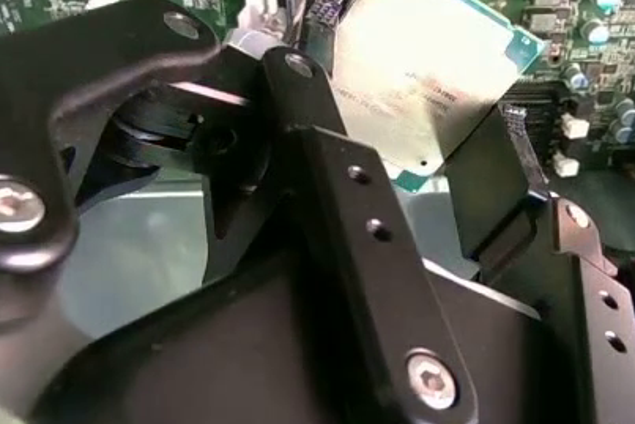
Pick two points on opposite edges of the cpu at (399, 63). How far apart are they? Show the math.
True span: about 4.4 cm
Edge pixels: (335, 22), (481, 116)
Span in pixels = sqrt((481 - 335)^2 + (116 - 22)^2) = 174 px
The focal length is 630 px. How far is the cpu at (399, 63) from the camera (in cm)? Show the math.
Depth = focal length * true span / span in pixels = 630 * 4.4 / 174 = 15.9 cm
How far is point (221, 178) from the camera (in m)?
0.112
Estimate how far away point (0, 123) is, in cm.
7.1
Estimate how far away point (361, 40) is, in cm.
14.4
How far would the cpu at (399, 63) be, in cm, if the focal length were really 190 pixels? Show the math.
Depth = focal length * true span / span in pixels = 190 * 4.4 / 174 = 4.8 cm
